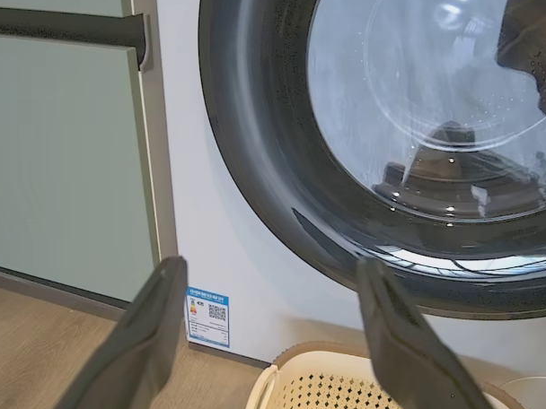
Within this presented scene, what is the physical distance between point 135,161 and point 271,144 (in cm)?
18.5

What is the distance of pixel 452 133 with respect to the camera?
15.93 inches

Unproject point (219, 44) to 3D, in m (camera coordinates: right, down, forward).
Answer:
(-0.045, -0.135, 0.371)

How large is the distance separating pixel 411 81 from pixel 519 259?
7.63 inches

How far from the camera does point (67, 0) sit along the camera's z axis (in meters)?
0.430

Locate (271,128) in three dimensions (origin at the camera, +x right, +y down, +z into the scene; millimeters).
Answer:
(-1, -72, 423)

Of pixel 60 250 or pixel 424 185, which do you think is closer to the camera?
pixel 424 185

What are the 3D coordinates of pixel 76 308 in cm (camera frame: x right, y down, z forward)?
(-35.7, 19.0, 79.3)

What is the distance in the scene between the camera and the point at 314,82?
41.8 cm

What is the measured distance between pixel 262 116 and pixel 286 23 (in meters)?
0.085

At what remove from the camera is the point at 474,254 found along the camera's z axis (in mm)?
423

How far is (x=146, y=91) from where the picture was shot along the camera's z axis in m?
0.476

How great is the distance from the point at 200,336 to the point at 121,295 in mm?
137

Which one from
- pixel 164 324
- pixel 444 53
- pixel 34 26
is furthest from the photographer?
pixel 34 26

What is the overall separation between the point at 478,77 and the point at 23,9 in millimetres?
467

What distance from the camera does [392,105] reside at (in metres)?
0.410

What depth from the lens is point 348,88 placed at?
41.3cm

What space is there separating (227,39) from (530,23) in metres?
0.242

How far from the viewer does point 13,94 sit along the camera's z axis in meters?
0.520

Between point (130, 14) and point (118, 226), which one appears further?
point (118, 226)

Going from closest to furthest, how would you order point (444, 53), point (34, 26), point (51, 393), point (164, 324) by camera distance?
point (164, 324) → point (444, 53) → point (34, 26) → point (51, 393)

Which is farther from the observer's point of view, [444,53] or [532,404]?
[532,404]

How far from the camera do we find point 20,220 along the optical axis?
64.6 centimetres
